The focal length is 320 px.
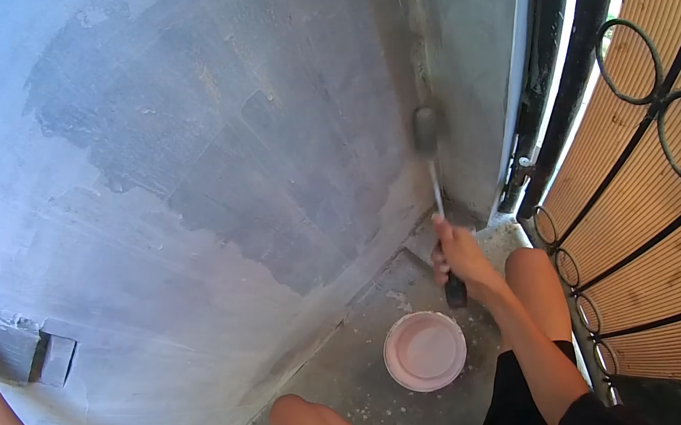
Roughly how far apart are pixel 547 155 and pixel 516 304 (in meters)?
0.29

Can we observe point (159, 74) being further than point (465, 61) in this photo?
No

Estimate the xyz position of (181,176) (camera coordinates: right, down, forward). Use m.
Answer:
(-0.158, -0.039, 0.284)

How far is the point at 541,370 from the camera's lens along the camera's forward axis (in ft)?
1.01

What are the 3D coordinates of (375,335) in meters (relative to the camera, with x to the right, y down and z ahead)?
(0.087, 0.316, 0.760)

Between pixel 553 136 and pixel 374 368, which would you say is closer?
pixel 553 136

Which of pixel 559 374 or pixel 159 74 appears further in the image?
pixel 559 374

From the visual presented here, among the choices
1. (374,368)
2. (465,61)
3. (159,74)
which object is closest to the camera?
(159,74)

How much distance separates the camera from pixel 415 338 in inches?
27.29

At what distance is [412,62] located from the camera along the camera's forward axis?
16.80 inches

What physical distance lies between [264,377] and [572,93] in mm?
833

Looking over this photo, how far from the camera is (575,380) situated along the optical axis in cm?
27.4

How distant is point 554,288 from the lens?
17.51 inches

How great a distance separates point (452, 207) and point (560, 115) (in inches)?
17.40

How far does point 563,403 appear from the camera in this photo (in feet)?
0.88

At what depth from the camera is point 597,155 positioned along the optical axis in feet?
1.10

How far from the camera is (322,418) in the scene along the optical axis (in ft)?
1.74

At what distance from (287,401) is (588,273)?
2.225 feet

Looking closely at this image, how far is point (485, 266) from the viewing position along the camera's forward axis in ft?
1.23

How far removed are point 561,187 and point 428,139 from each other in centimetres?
27.0

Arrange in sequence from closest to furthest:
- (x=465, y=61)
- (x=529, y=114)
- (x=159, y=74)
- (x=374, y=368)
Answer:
(x=159, y=74)
(x=465, y=61)
(x=529, y=114)
(x=374, y=368)

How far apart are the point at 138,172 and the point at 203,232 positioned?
4.62 inches

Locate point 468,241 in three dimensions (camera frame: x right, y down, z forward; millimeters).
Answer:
(177, 38, 411)
